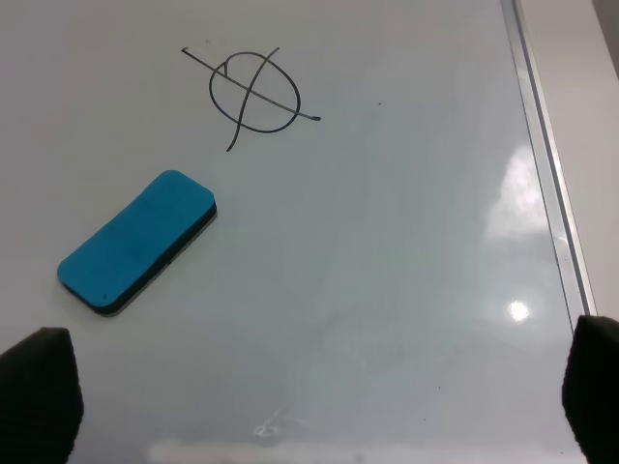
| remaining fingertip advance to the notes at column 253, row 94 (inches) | 15.9 |
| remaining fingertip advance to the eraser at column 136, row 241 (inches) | 10.7 |
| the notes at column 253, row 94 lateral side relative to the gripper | left |
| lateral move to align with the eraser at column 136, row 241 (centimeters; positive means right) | -12.1 |
